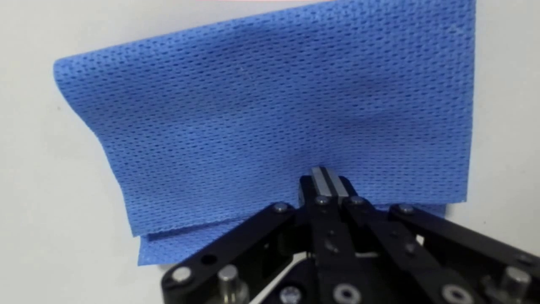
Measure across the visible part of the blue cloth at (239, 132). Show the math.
Actual size ≈ 18.5 cm
Edge pixels: (108, 159), (472, 85)
Apparent size = √((472 − 108)² + (159 − 85)²) = 371 px
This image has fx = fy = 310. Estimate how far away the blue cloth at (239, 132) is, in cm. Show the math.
Depth = focal length × actual size ÷ apparent size = 310 × 18.5 ÷ 371 = 15.5 cm
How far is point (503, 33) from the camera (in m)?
0.152
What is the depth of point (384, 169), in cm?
17.0
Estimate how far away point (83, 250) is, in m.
0.215
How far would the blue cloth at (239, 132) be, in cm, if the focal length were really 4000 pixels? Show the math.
Depth = focal length × actual size ÷ apparent size = 4000 × 18.5 ÷ 371 = 199.5 cm
